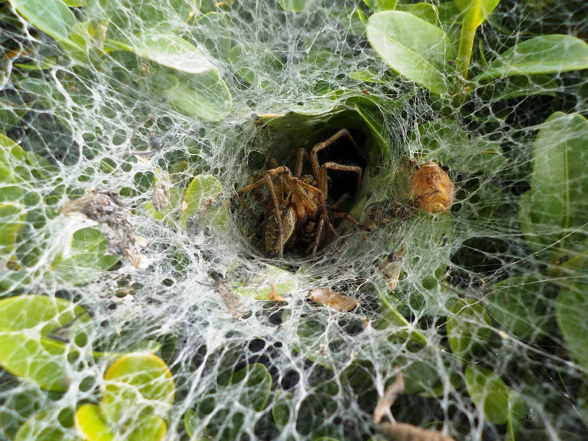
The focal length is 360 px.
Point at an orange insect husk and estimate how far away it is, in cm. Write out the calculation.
Location: (432, 189)
Edges: (423, 164), (440, 212)
Apparent size = √((440 − 423)² + (212 − 164)²) = 51 px
Real size ≈ 1.1 cm
Depth = focal length × real size ÷ apparent size = 360 × 1.1 ÷ 51 = 7.8 cm
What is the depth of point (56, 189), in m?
0.073
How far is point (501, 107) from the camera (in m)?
0.074
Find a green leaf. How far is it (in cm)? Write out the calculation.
Location: (172, 53)
Edges: (130, 41), (215, 69)
Apparent size = √((215 − 130)² + (69 − 41)²) = 89 px
Real size ≈ 1.9 cm
Depth = focal length × real size ÷ apparent size = 360 × 1.9 ÷ 89 = 7.7 cm
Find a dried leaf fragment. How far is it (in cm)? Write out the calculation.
Location: (333, 299)
Edges: (308, 293), (356, 306)
Apparent size = √((356 − 308)² + (306 − 293)²) = 50 px
Real size ≈ 1.0 cm
Depth = focal length × real size ÷ apparent size = 360 × 1.0 ÷ 50 = 7.2 cm
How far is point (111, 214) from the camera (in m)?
0.074
